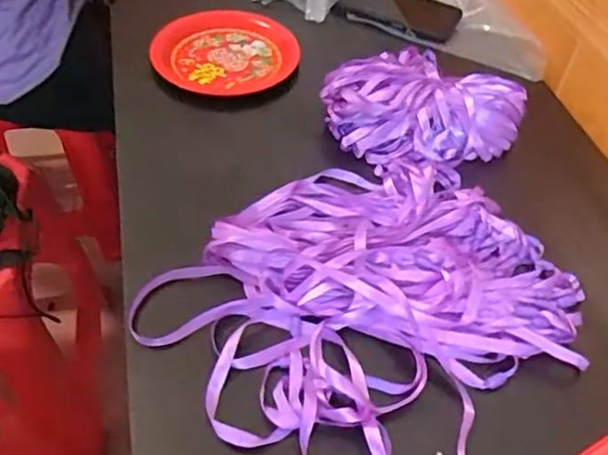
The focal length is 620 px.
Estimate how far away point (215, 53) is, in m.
0.729
